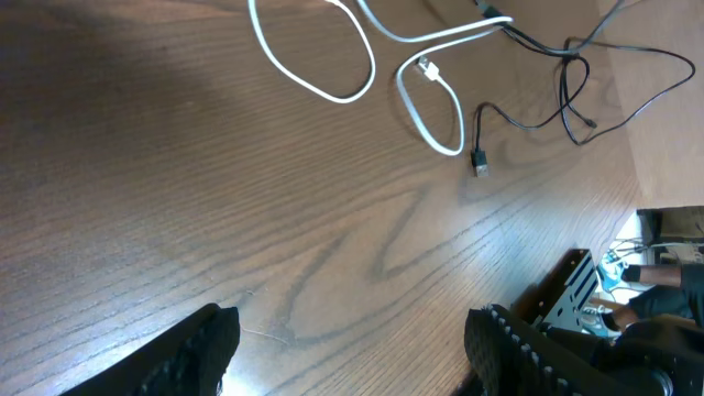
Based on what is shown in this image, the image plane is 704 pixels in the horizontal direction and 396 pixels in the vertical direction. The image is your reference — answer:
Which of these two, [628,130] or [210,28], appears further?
[628,130]

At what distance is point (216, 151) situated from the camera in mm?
235

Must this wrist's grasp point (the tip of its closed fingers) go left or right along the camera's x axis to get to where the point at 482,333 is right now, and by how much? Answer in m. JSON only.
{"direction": "right", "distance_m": 0.035}

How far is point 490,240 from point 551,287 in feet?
0.460

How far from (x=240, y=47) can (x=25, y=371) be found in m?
0.220

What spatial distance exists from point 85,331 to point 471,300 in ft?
1.101

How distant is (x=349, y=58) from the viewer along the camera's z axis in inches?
12.21

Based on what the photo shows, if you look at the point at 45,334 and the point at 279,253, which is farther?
the point at 279,253

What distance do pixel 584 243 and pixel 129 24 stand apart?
0.648 m

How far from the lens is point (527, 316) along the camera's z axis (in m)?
0.436

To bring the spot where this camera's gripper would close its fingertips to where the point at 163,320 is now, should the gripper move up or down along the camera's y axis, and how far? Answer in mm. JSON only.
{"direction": "down", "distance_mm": 38}

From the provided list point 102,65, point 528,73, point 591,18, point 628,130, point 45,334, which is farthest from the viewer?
point 628,130

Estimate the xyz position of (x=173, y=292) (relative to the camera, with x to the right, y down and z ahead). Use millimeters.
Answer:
(-109, 56, 213)

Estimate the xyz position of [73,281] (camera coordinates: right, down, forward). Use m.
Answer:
(-0.147, 0.043, 0.185)

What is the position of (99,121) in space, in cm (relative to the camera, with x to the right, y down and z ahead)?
(-14.2, -4.3, 19.7)

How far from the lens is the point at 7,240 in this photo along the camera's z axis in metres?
0.171

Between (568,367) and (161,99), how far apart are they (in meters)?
0.238

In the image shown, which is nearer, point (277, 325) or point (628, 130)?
point (277, 325)

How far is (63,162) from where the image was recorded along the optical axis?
186mm

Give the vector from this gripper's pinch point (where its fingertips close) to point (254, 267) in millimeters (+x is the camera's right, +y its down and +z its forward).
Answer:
(-68, 14, 149)

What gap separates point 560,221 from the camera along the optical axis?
529 millimetres

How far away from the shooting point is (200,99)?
0.232 m

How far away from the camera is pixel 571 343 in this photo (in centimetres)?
36.6

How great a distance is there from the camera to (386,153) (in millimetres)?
327

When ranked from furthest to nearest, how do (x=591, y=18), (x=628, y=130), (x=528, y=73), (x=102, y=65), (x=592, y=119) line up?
1. (x=628, y=130)
2. (x=591, y=18)
3. (x=592, y=119)
4. (x=528, y=73)
5. (x=102, y=65)

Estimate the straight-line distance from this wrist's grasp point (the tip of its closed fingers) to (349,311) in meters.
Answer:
0.202
